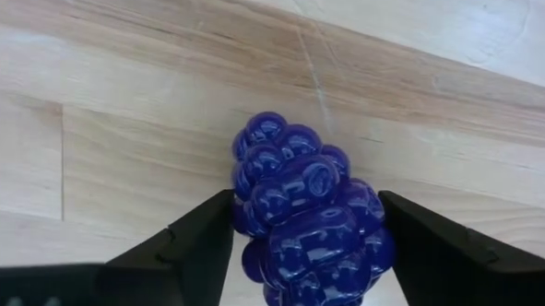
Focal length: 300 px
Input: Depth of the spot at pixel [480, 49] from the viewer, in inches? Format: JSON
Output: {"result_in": 4.1}
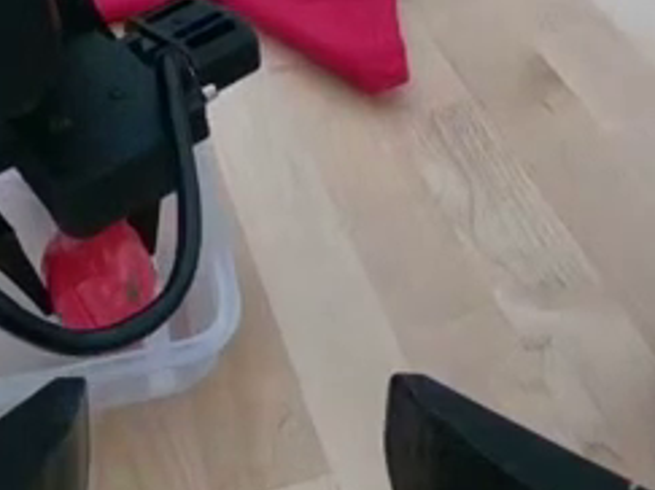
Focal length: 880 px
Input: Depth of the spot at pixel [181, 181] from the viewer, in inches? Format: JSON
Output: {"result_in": 10.4}
